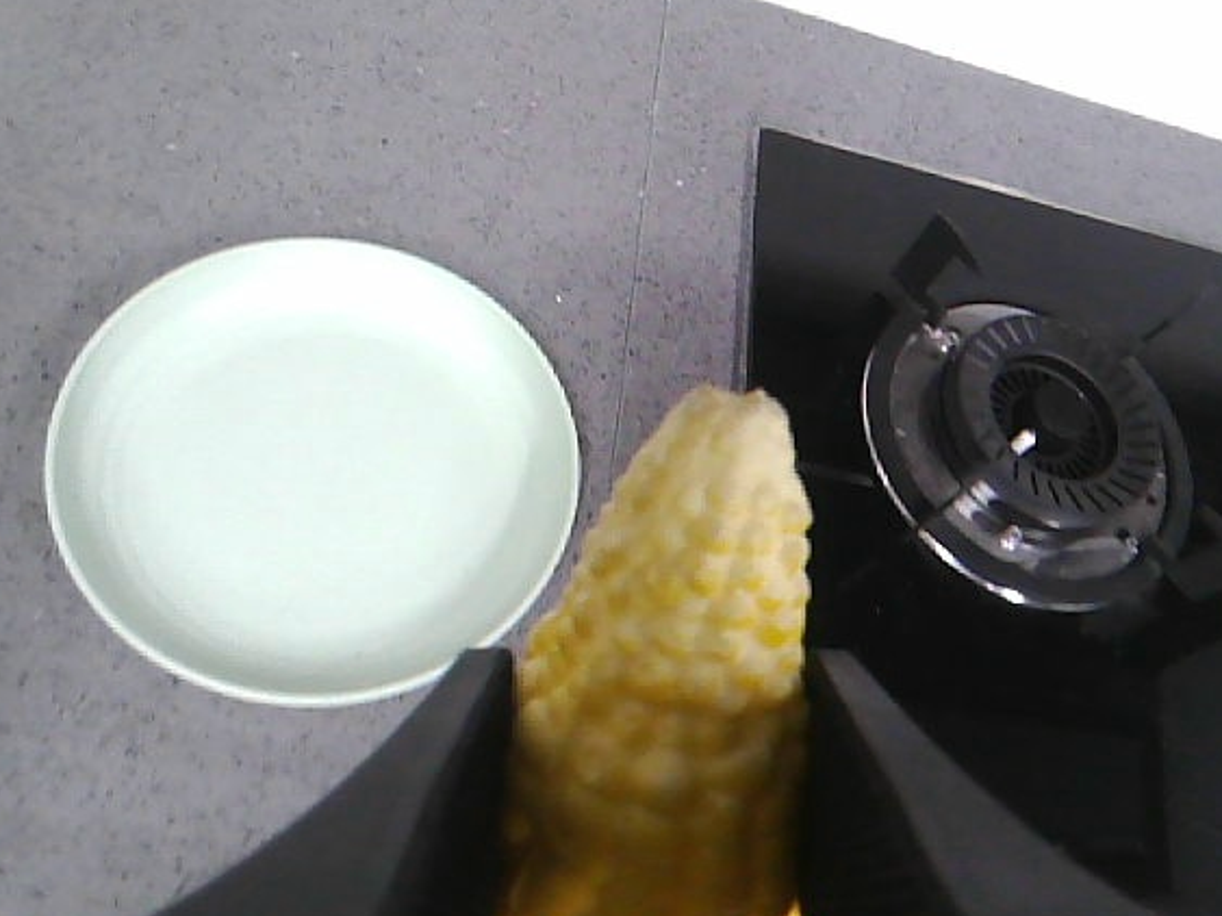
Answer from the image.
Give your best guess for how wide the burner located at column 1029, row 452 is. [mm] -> 171mm.
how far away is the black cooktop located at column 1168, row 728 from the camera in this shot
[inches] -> 19.5in.
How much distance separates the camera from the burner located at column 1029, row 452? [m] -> 0.509m.
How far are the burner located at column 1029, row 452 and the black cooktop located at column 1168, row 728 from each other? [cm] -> 14.0cm.
